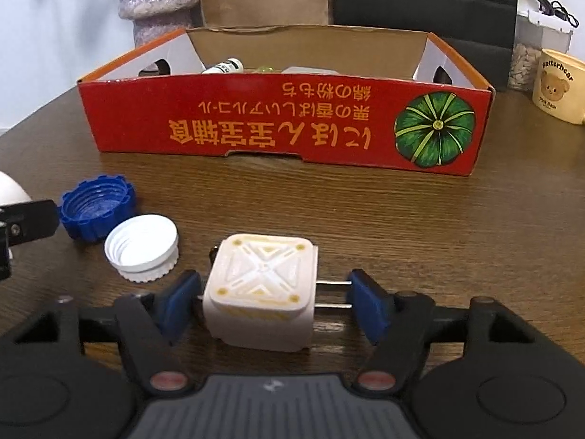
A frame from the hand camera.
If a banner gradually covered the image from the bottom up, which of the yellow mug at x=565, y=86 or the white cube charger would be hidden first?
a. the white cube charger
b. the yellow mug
a. the white cube charger

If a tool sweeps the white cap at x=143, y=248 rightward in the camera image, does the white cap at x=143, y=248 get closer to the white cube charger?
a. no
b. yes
b. yes

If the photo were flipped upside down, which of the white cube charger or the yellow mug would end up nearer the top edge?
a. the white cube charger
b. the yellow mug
a. the white cube charger

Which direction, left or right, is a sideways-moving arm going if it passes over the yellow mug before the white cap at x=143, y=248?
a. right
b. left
b. left

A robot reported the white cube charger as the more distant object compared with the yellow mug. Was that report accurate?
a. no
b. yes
a. no

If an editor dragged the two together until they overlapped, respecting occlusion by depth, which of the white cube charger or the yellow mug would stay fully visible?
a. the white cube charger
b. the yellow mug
a. the white cube charger

